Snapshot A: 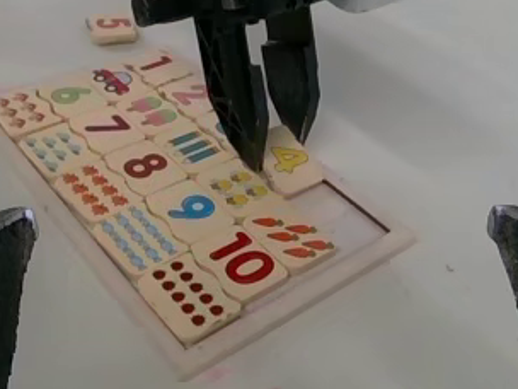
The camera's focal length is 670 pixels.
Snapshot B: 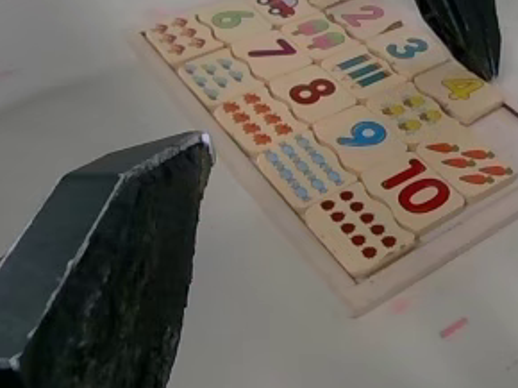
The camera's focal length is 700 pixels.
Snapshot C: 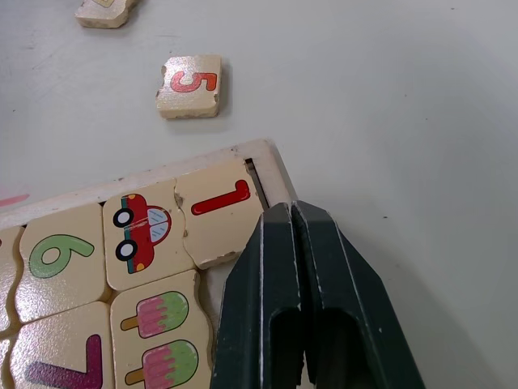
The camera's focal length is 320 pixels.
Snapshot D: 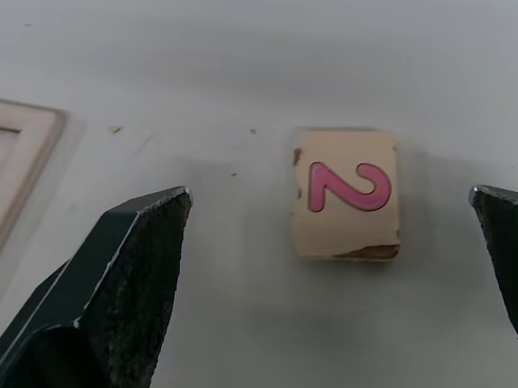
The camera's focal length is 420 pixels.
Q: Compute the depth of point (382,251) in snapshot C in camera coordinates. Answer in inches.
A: 4.0
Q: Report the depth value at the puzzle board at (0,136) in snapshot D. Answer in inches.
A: 5.1
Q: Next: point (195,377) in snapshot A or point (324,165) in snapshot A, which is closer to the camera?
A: point (195,377) in snapshot A
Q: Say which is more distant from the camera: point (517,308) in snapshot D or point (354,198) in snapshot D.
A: point (354,198) in snapshot D
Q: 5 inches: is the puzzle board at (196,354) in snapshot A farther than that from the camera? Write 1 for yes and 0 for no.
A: 1
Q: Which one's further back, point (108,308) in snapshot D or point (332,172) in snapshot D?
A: point (332,172) in snapshot D
